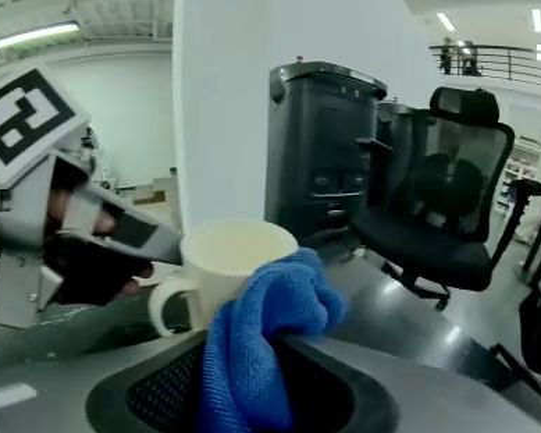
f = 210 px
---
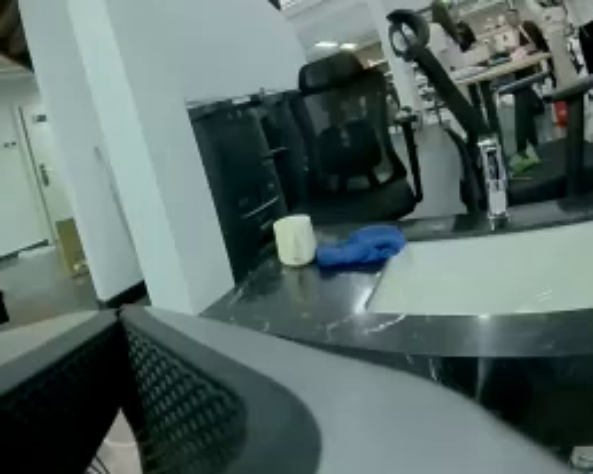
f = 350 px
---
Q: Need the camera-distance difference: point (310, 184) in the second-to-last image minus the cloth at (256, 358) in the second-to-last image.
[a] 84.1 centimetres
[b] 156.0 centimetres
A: [a]
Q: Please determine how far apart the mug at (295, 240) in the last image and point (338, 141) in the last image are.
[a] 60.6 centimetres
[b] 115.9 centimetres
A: [b]
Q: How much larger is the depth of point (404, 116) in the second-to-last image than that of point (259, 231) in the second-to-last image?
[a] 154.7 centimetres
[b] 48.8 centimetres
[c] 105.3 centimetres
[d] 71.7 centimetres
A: [c]
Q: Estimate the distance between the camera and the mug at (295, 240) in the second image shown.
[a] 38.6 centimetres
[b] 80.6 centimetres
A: [b]
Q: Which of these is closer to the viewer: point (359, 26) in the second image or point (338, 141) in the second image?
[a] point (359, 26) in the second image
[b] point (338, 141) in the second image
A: [b]
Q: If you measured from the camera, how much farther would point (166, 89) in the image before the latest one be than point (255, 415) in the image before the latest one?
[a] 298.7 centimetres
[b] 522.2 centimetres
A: [a]
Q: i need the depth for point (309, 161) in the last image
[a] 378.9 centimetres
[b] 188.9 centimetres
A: [b]
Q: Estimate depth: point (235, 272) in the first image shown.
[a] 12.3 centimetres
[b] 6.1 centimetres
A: [a]
